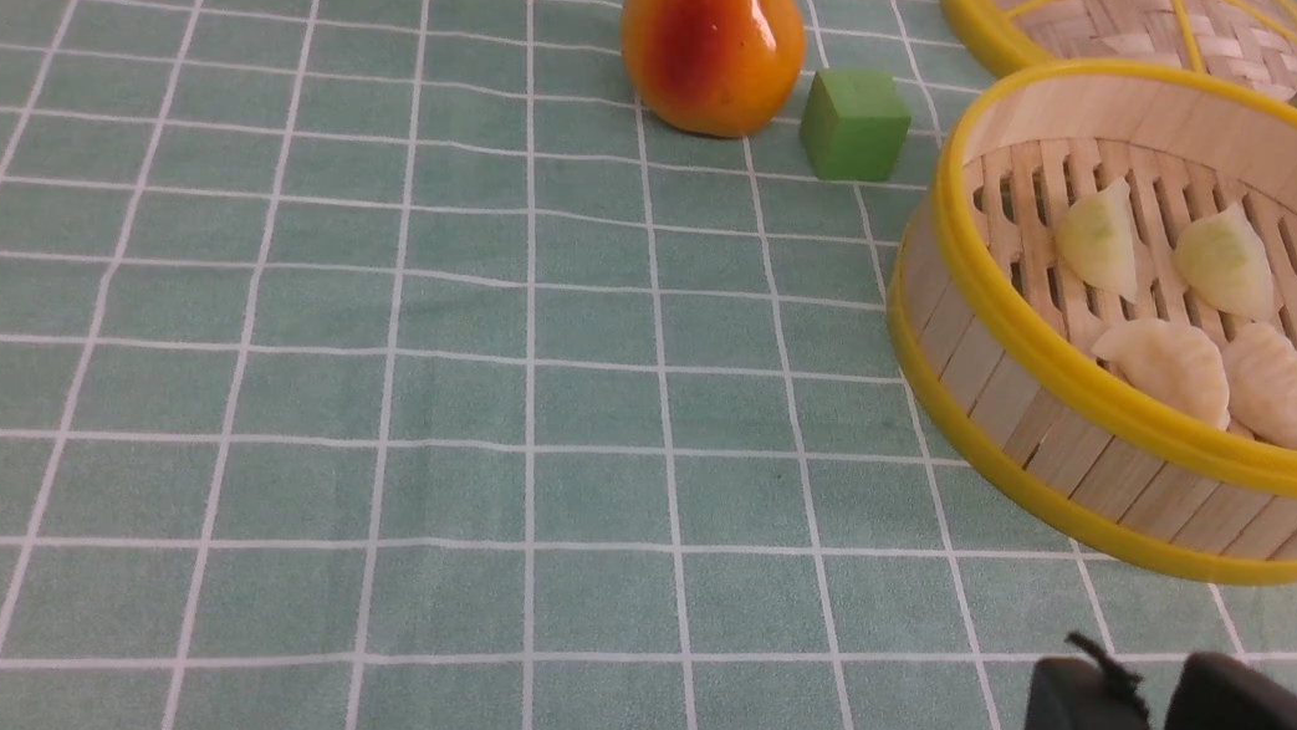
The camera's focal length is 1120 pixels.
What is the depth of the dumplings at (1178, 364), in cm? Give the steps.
True span ≈ 4.6 cm
Edge pixels: (1108, 330), (1229, 390)
Span in pixels = √((1229 − 1108)² + (390 − 330)²) = 135 px
Depth = focal length × true span / span in pixels = 1120 × 4.6 / 135 = 38.2 cm
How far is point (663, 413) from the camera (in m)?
0.41
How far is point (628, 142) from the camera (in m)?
0.50
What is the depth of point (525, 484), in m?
0.38
